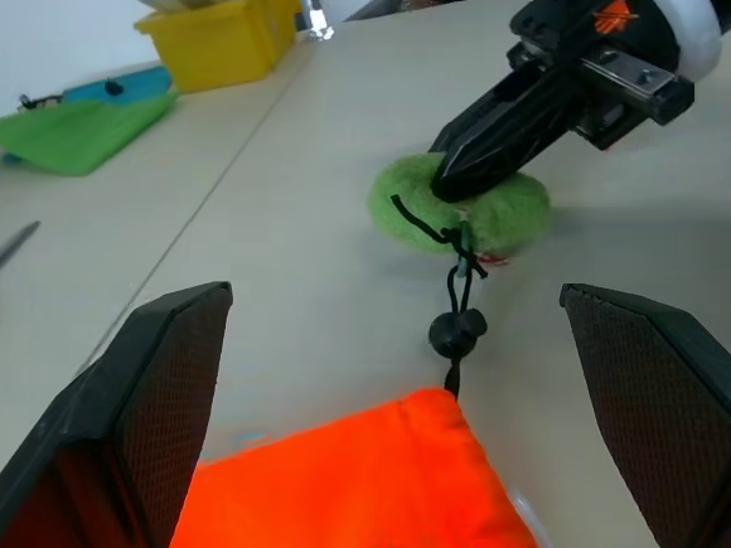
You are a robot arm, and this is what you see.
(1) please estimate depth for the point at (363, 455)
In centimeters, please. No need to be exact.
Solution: 15 cm
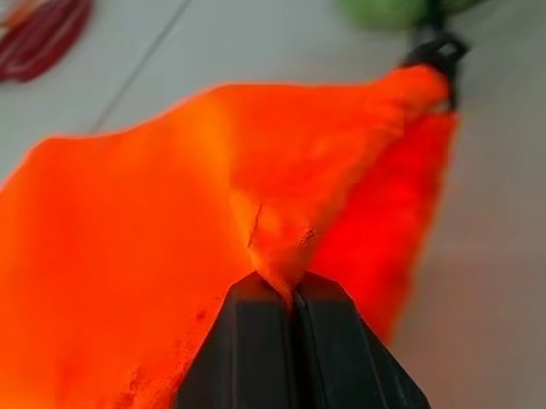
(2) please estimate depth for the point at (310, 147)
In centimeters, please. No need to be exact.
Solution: 12 cm
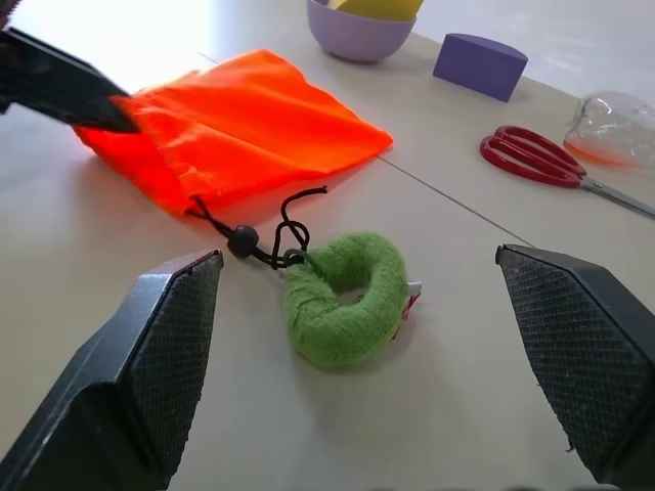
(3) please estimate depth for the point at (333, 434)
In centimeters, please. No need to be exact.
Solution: 15 cm
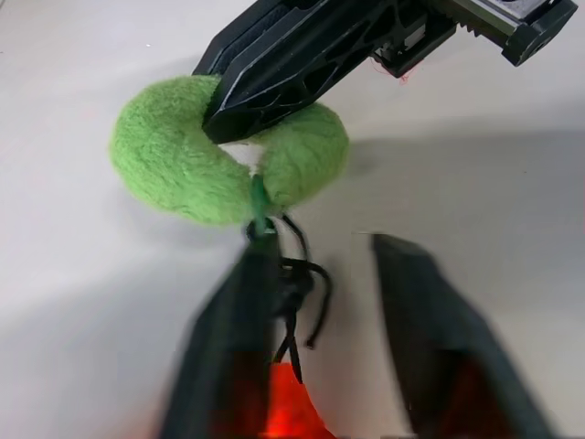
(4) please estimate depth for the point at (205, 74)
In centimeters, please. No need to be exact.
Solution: 12 cm
